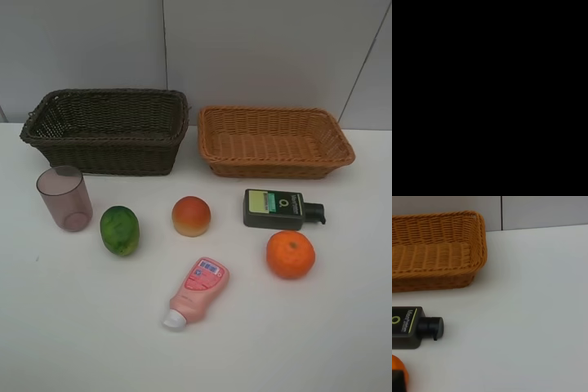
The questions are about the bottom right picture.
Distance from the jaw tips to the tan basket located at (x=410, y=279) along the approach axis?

38.2 centimetres

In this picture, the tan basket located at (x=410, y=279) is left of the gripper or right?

Left

